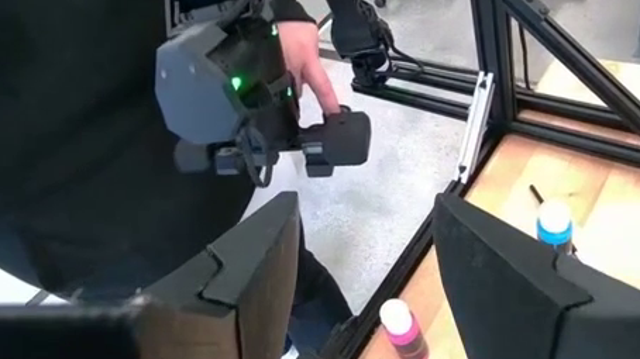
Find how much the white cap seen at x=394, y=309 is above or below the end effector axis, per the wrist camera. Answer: down 25.2 centimetres
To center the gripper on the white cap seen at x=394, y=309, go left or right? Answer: right
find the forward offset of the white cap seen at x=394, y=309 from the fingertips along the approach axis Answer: 25.1 centimetres
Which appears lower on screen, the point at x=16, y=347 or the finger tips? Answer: the point at x=16, y=347
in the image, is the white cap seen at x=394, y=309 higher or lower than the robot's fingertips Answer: lower
